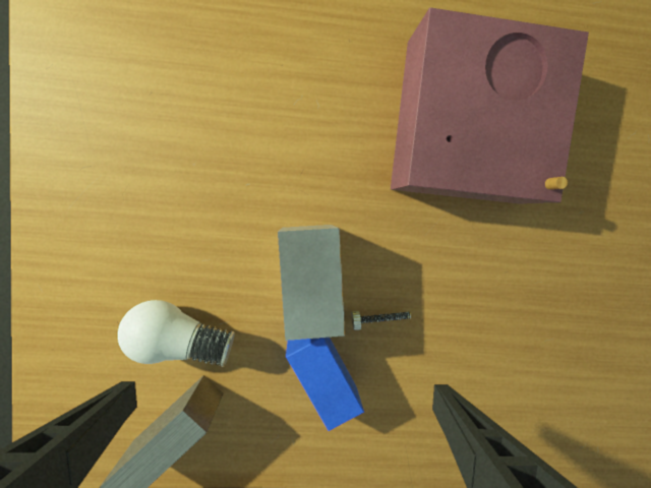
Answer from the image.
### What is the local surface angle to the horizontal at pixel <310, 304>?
0°

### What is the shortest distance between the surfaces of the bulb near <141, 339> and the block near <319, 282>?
3.9 cm

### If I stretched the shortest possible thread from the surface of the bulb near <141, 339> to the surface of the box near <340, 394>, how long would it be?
3.9 cm

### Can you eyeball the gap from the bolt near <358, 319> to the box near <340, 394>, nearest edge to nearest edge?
2.0 cm

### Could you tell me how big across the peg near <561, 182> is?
0.8 cm

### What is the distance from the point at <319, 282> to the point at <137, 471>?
17.2 cm

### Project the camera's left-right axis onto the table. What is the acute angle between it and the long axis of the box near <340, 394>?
62°

